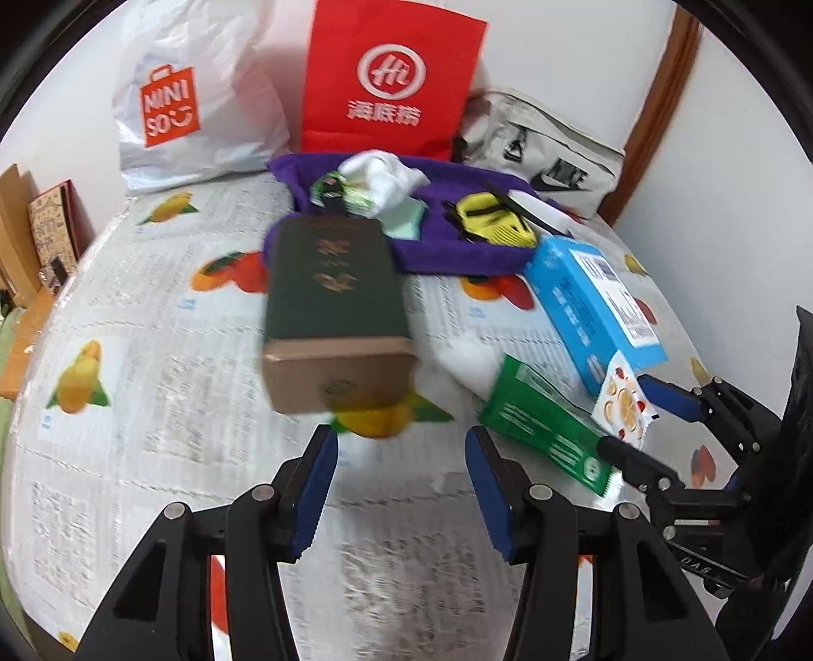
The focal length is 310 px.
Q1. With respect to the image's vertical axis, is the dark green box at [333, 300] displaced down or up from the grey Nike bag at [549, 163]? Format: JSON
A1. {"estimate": "down"}

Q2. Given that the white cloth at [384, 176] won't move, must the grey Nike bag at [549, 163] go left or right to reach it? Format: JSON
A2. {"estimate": "left"}

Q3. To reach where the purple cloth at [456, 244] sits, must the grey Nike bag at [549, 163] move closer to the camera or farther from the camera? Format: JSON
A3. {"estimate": "closer"}

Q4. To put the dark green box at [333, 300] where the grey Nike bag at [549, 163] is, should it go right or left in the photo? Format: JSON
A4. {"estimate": "right"}

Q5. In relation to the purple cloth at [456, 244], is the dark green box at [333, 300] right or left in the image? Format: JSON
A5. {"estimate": "left"}

